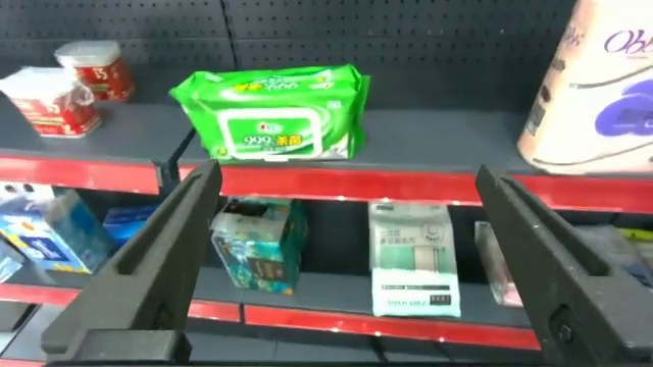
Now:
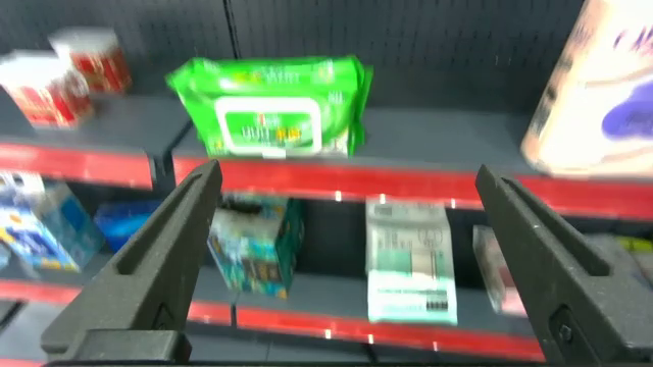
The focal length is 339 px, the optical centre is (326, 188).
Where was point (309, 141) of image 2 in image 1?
[310, 145]
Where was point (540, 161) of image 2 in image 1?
[537, 159]
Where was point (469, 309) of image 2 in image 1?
[472, 302]
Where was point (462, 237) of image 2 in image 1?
[464, 230]
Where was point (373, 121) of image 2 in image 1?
[373, 123]
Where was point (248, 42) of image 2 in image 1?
[247, 46]
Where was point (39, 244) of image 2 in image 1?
[51, 249]
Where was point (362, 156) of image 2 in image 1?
[363, 158]
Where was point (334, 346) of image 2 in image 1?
[341, 341]
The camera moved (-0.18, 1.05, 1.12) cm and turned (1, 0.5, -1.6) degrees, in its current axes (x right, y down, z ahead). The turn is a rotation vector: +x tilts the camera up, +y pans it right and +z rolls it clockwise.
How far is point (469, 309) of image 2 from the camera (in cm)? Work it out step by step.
In image 1: (472, 302)
Lens distortion: small
With the camera's turn undone = (472, 302) rotated by (-1, -0.5, 1.6) degrees = (466, 312)
Disparity in x = 466 - 469 = -3 px, too small to triangulate
Depth by eye ~ 67.7 cm
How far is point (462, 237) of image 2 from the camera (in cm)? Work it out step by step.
In image 1: (464, 230)
Lens distortion: small
With the camera's turn undone = (464, 230) rotated by (-1, -0.5, 1.6) degrees = (460, 240)
Disparity in y = 240 - 237 = 3 px, too small to triangulate
Depth by eye ~ 79.8 cm
